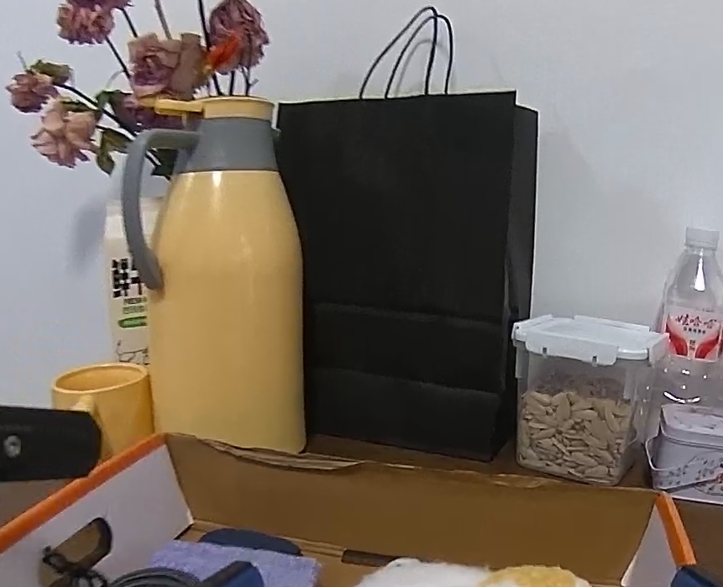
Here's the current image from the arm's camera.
The spot at pixel column 619, row 504 is it farther from camera than the spot at pixel column 577, row 352?
no

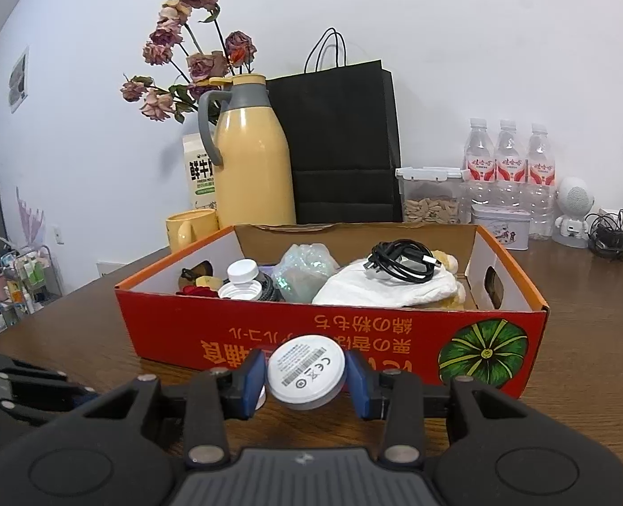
The spot at pixel column 423, row 347 is it farther from camera than the spot at pixel column 98, row 195?
no

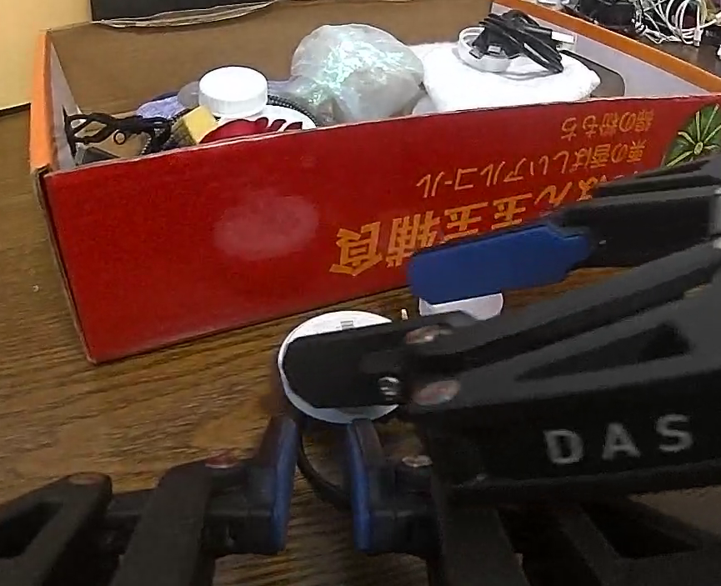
The spot at pixel column 4, row 89 is it farther from camera than the spot at pixel column 463, row 505?
yes

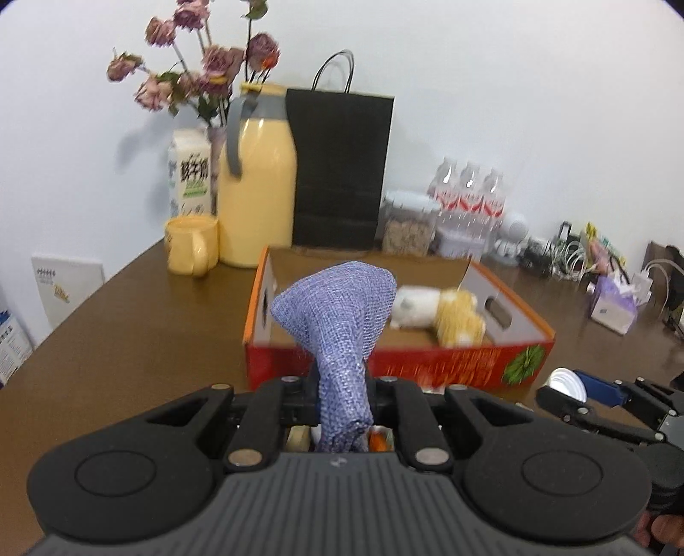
The spot at pixel column 252, row 134 is it farther from camera than the spot at pixel column 360, row 115?
no

